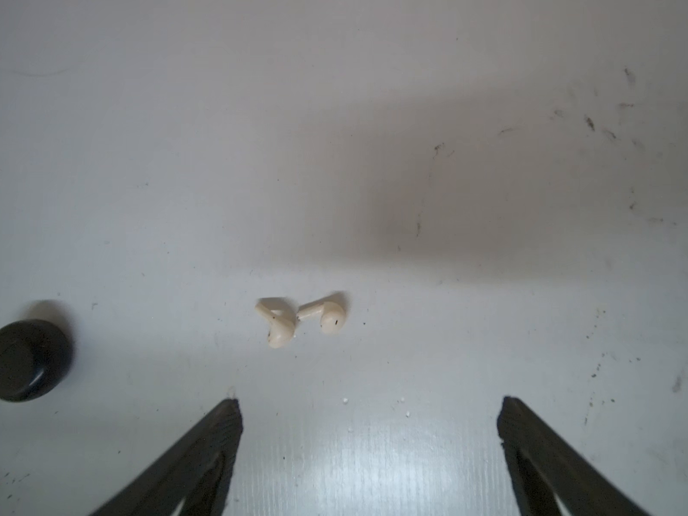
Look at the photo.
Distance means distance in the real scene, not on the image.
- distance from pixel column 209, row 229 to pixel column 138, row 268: 6 centimetres
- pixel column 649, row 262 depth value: 16 centimetres
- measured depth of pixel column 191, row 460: 7 centimetres
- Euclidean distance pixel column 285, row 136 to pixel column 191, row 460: 18 centimetres
